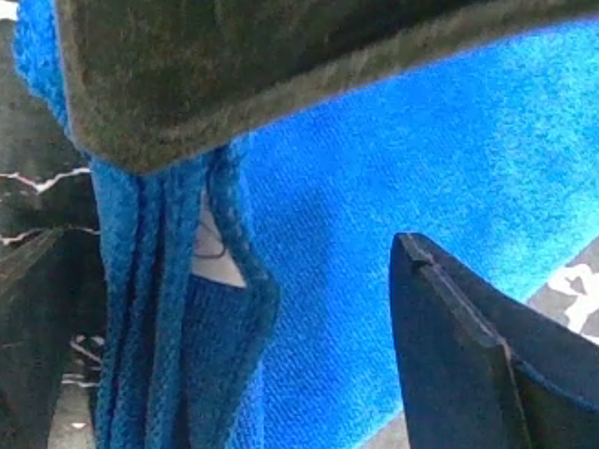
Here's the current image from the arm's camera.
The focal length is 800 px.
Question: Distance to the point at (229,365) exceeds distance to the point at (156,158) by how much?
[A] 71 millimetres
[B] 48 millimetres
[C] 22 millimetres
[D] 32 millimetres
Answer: D

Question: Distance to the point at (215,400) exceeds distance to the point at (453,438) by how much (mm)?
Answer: 31 millimetres

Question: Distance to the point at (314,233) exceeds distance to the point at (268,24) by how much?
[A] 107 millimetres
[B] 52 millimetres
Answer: A

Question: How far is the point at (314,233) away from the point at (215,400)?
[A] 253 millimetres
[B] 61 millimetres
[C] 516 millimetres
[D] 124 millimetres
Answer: B

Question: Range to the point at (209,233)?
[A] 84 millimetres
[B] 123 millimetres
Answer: B

